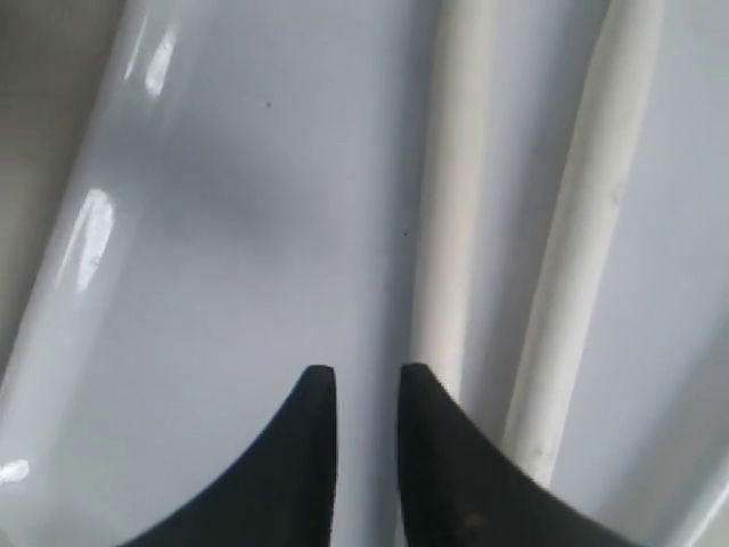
Relative to the camera, pixel (505, 82) sits at a depth of 15 cm.
From where the picture was taken, pixel (443, 335) is about 16 cm away.
Pixel (442, 438) sits 9 cm from the camera.
